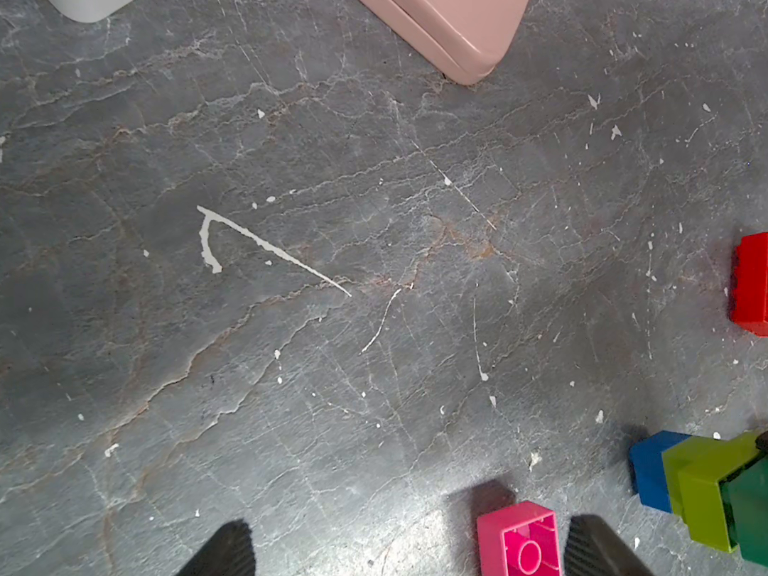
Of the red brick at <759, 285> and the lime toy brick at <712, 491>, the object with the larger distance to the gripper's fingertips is the red brick.
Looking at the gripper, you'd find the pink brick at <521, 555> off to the right in this shot.
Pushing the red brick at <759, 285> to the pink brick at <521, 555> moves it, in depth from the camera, closer
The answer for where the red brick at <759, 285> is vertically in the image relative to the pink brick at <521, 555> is up.
